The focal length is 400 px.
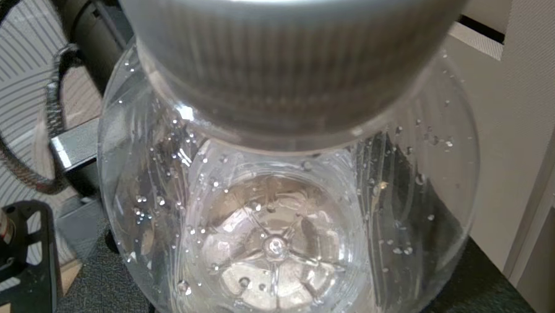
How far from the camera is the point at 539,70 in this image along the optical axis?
0.27 m

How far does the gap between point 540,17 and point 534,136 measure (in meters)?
0.09

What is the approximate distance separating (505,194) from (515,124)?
8.0 cm

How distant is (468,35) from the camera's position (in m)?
0.32

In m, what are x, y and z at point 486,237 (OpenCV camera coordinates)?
(0.209, 0.080, 0.428)

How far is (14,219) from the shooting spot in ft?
1.48

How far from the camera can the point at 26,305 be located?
1.286 feet

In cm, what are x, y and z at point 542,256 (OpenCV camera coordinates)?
(24.6, 9.3, 40.0)

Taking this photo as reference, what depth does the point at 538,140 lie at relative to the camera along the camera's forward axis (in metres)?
0.30

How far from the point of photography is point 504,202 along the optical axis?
0.37m

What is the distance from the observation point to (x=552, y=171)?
1.004 feet

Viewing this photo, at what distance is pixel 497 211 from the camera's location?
38.8cm

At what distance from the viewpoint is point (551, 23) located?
0.797ft

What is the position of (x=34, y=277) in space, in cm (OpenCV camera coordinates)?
(-26.6, 13.2, 41.5)
